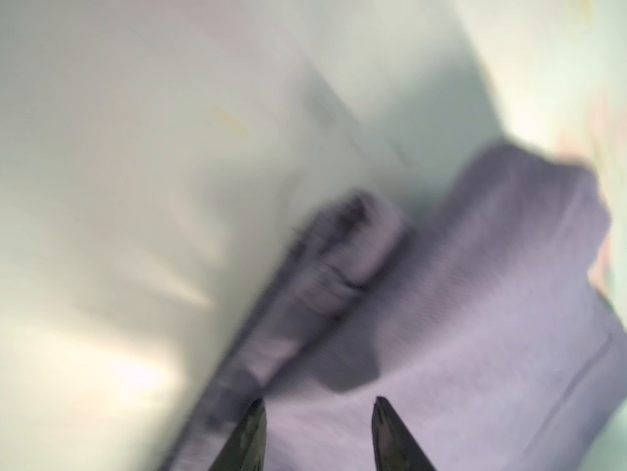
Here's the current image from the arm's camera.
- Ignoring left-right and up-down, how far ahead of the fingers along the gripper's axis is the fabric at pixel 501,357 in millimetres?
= 42
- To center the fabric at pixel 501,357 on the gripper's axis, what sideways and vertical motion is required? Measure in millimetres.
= right: 101, down: 26
